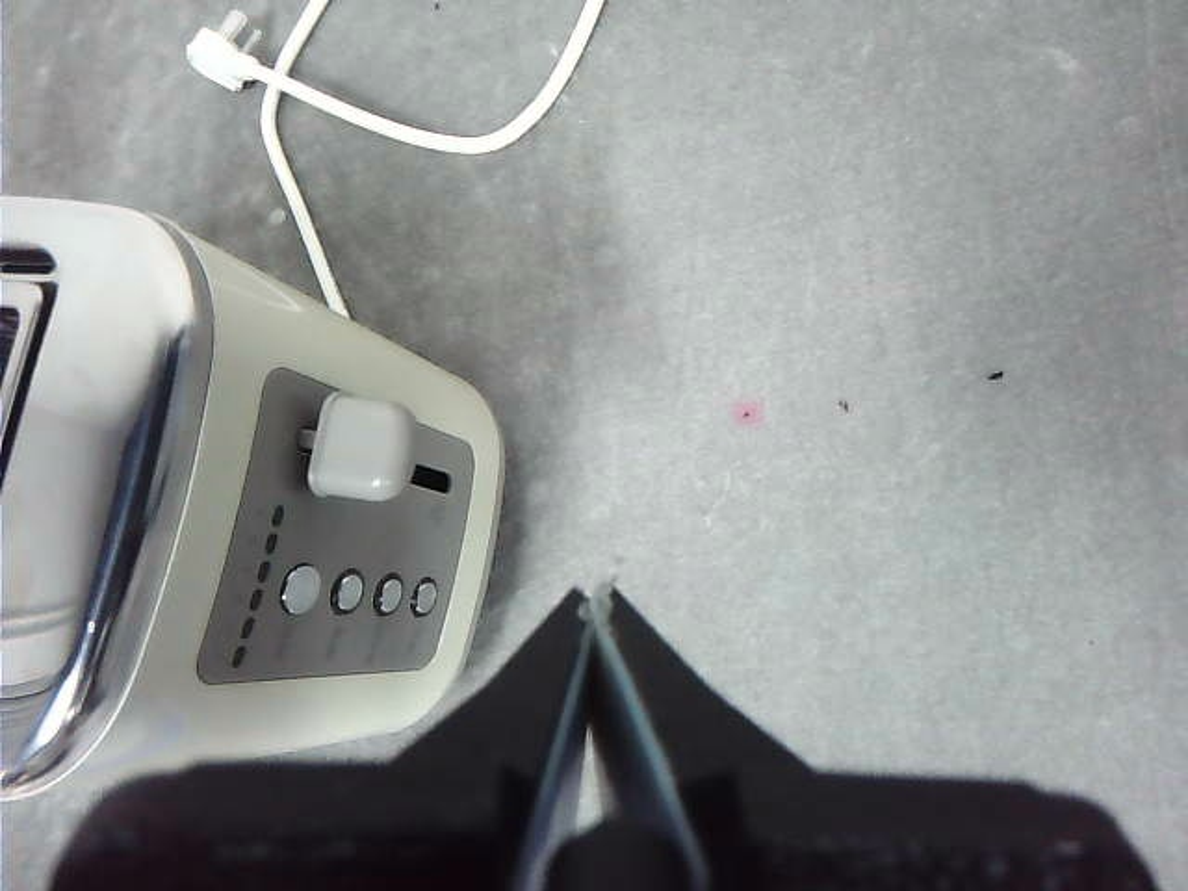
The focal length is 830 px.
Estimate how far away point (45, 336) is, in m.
0.212
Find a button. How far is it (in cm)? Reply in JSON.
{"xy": [303, 583], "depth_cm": 23.8}
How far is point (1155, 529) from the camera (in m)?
0.277
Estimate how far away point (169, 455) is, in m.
0.200
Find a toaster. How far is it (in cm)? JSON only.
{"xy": [249, 490], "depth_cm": 21.8}
